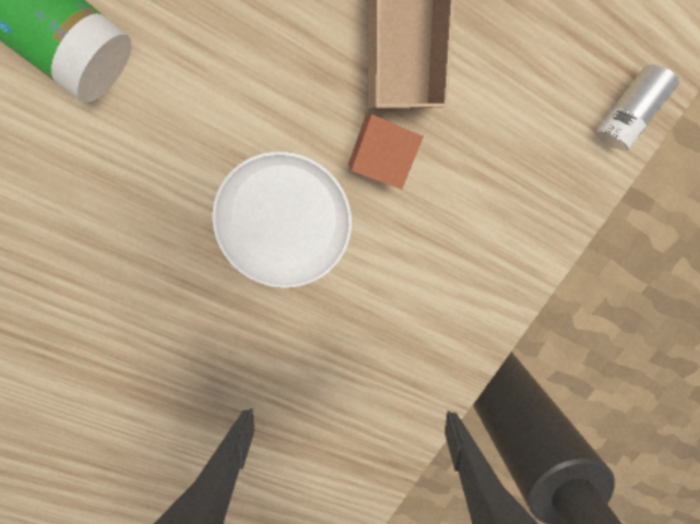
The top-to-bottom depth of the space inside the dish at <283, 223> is 1.6 centimetres.
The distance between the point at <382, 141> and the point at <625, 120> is 17.1 centimetres.
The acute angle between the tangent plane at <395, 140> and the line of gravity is 90 deg.
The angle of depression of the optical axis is 72 deg.
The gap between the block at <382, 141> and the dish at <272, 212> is 1.2 centimetres.
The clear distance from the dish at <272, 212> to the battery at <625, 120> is 18.6 centimetres.
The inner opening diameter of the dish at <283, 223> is 9.3 centimetres.
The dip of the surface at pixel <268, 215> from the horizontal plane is 0 deg.
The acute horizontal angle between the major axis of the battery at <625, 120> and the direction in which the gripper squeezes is 59 deg.
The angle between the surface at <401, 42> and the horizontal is 0 deg.
